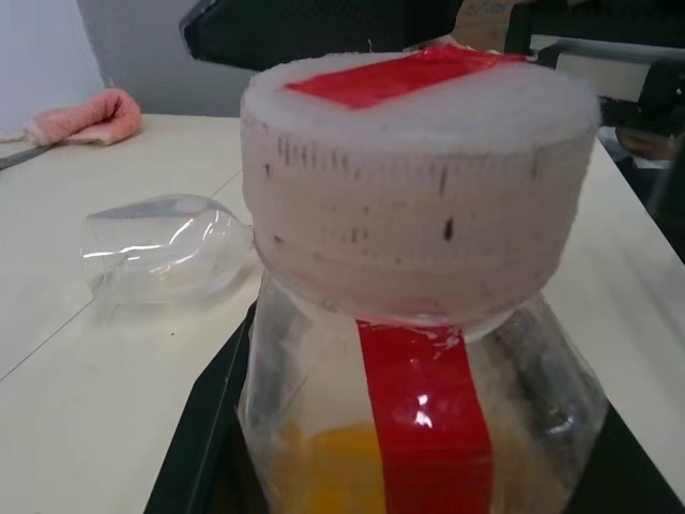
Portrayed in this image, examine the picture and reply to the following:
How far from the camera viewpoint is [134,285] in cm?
24.8

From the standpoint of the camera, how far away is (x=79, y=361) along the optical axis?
0.769ft

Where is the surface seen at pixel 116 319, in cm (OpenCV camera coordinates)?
(-14.1, 3.7, 26.1)

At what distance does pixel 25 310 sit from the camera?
0.273 m

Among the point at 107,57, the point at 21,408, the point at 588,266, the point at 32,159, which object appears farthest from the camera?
the point at 107,57

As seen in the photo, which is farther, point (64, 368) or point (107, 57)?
point (107, 57)

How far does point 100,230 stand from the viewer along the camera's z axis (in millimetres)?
247

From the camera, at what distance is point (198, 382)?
0.069 m

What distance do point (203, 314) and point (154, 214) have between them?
67 mm

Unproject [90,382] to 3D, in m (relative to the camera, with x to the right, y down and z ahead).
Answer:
(-0.134, 0.066, 0.222)

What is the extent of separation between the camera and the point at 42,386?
222 millimetres

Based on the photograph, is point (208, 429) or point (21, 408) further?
point (21, 408)

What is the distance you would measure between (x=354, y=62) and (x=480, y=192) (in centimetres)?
3.0

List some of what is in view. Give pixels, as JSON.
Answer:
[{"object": "clear stemmed wine glass", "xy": [167, 247]}]

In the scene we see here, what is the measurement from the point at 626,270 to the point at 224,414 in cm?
31.7

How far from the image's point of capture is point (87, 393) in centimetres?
21.6

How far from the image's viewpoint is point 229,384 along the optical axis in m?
0.067

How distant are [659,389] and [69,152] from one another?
654 mm
